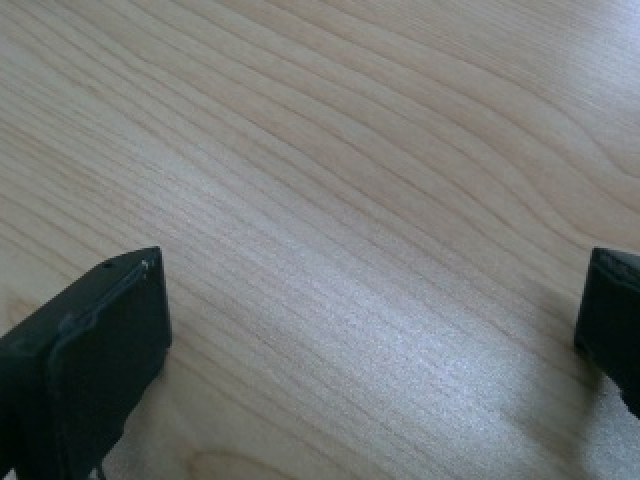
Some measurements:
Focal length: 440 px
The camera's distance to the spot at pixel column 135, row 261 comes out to 77 mm.
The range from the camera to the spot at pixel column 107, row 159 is 124 mm.
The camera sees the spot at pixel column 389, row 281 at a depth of 104 mm.
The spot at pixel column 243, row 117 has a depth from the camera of 129 mm.
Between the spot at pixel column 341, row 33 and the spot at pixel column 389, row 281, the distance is 89 mm.
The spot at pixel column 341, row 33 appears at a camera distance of 144 mm.
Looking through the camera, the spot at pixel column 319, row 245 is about 109 mm away.
